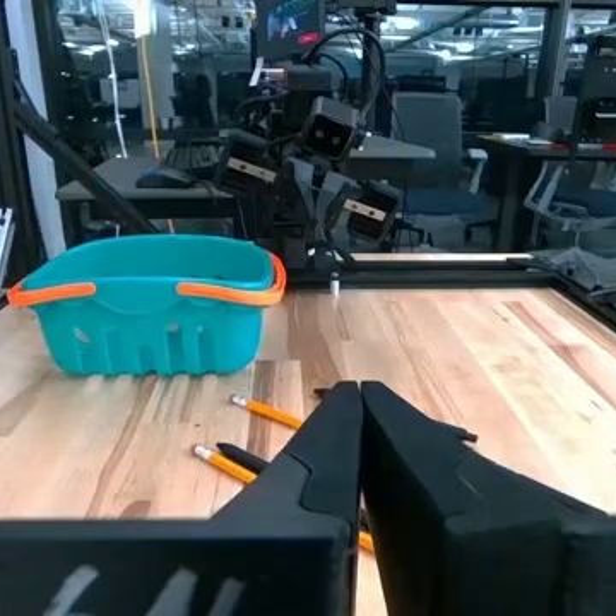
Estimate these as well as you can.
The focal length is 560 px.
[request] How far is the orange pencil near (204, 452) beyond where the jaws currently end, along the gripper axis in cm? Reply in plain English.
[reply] It's 24.7 cm.
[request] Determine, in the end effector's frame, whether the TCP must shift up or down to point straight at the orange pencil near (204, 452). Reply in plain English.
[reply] Go down.
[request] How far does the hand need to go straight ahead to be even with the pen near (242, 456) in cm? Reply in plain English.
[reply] I'd say 24.3 cm.
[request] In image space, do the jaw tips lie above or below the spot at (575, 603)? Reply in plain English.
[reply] In the image, the jaw tips are above the spot at (575, 603).
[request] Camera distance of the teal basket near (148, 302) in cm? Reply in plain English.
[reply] I'd say 46.0 cm.
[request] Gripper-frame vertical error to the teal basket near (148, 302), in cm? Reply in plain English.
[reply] Move the gripper 10.1 cm down.
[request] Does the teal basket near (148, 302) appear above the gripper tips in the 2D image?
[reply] Yes.
